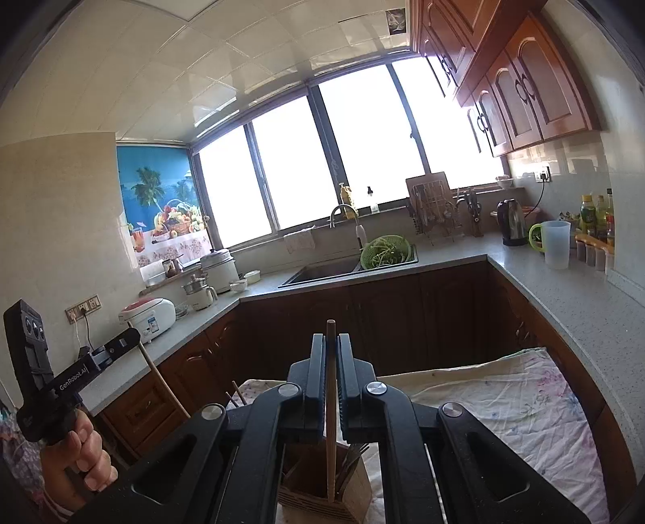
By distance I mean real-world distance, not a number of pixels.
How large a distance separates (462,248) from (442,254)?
0.13 meters

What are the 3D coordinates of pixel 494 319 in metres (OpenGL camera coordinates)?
(0.795, -0.207, -0.980)

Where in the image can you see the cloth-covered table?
(524, 403)

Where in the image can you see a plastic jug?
[556,244]

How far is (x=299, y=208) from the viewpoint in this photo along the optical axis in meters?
1.98

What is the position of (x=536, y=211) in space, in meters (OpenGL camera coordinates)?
(1.201, 0.375, -1.012)

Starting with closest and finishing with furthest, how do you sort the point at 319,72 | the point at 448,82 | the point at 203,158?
the point at 448,82, the point at 319,72, the point at 203,158

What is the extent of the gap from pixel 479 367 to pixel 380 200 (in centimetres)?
149.4

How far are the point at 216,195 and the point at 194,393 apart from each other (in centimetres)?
183.1

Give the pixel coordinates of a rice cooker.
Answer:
(149, 315)

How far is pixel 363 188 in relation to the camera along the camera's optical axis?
174.6 centimetres

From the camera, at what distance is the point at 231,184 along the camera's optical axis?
2074 mm

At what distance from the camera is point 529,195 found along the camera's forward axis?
1.18 m

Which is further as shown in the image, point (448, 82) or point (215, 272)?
point (215, 272)

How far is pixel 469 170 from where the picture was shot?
1.47 m

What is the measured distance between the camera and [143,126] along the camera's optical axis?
1.25 metres

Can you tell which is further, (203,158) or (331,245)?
(203,158)

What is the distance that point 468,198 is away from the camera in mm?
1255

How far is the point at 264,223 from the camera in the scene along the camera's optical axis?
210.1 cm

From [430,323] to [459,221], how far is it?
2.118 ft
